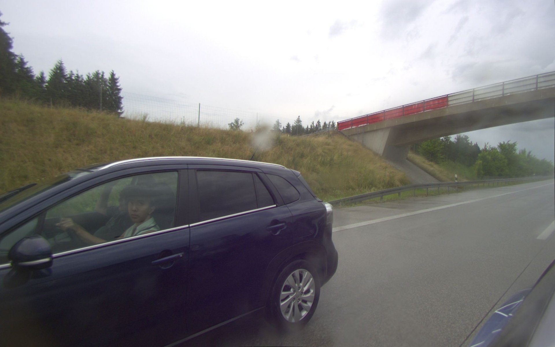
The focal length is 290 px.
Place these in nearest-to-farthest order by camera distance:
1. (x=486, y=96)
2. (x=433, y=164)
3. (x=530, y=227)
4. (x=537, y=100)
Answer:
(x=530, y=227) → (x=537, y=100) → (x=486, y=96) → (x=433, y=164)

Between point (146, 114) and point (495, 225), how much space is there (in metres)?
16.0

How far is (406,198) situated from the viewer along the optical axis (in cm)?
1569

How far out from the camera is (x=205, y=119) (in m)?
18.9

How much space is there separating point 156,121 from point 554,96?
27.0 m

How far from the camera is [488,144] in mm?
43725

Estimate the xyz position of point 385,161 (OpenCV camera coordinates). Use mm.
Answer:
(10399, -748, 26688)

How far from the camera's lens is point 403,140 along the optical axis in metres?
30.6

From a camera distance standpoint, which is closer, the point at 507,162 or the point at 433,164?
the point at 433,164

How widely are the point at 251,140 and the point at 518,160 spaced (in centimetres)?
5341

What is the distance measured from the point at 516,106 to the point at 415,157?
1326 cm

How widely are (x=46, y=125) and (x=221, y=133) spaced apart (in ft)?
29.5

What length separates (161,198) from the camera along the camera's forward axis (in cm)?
244

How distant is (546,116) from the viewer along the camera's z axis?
2353 centimetres

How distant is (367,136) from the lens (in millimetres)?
31527

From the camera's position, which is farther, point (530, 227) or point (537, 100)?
point (537, 100)

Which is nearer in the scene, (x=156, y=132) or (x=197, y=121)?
(x=156, y=132)

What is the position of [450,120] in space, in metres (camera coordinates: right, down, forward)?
(16.71, -4.50, 27.18)

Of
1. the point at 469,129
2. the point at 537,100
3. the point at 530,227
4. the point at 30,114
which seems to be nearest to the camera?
the point at 530,227

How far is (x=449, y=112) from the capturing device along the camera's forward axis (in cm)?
2527

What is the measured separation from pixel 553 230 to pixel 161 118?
1700 cm

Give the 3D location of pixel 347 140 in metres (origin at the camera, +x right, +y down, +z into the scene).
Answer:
(7.87, -3.09, 30.55)

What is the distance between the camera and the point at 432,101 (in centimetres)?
2654
